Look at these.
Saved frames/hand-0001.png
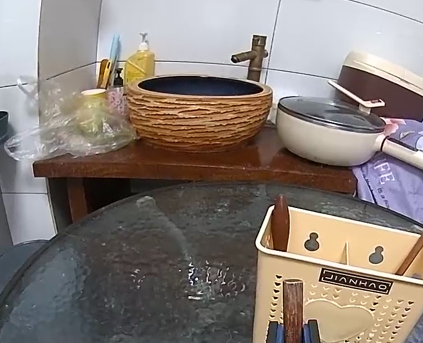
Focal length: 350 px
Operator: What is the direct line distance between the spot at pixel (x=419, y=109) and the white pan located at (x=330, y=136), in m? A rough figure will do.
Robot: 0.42m
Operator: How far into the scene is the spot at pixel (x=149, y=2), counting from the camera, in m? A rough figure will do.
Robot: 1.06m
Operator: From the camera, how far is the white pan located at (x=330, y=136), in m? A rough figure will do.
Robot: 0.76m
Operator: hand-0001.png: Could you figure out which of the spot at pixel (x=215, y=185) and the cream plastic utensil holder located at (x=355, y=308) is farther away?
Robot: the spot at pixel (x=215, y=185)
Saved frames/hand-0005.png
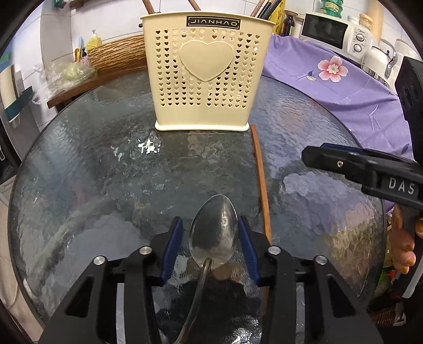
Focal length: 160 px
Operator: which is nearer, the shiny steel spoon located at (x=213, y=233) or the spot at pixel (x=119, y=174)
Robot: the shiny steel spoon located at (x=213, y=233)
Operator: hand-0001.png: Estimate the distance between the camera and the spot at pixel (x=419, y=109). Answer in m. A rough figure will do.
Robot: 0.93m
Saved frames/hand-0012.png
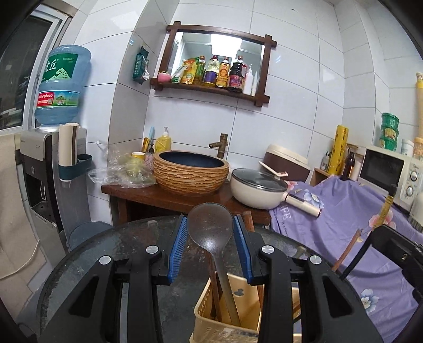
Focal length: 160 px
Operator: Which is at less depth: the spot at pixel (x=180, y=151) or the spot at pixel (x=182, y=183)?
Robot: the spot at pixel (x=182, y=183)
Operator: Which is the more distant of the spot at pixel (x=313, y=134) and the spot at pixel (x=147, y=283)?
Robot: the spot at pixel (x=313, y=134)
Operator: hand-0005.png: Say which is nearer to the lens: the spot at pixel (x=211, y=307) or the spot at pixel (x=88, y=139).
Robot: the spot at pixel (x=211, y=307)
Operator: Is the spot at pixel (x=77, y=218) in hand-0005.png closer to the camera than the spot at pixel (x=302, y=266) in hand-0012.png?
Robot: no
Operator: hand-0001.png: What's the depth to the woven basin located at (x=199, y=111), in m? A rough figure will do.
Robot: 0.76m
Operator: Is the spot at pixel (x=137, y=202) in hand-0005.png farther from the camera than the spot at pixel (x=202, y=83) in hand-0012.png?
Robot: no
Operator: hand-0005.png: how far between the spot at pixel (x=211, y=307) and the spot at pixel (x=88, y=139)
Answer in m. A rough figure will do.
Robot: 0.27m
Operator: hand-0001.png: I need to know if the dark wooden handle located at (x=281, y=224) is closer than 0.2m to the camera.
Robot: no
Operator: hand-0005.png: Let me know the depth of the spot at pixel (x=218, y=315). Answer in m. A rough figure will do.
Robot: 0.09m
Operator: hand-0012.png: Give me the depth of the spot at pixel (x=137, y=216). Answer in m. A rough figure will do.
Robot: 0.79m
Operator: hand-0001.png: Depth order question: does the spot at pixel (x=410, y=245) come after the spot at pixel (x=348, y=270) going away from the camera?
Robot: yes
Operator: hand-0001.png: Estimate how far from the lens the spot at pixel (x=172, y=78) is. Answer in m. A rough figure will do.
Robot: 1.05m
